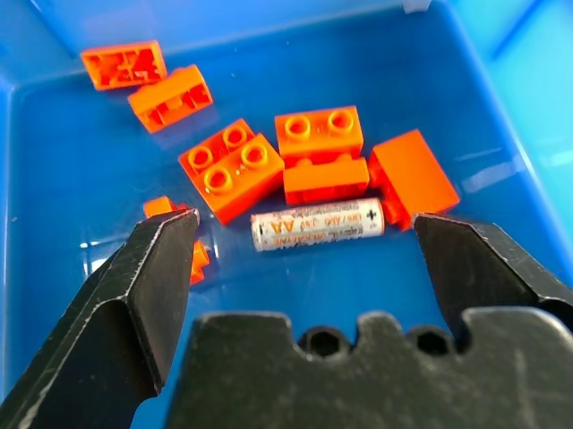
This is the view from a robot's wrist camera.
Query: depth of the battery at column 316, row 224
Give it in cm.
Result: Approx. 12.5 centimetres.
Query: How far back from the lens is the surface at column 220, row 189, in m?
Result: Approx. 0.121 metres.
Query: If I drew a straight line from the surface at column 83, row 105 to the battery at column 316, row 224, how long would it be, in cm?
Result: Approx. 12.1 centimetres.
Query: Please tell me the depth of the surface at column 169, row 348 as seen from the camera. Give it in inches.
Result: Approx. 2.9 inches.
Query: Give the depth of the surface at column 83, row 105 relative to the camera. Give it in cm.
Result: Approx. 16.0 centimetres.
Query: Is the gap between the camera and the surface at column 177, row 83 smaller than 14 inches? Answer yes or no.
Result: Yes.
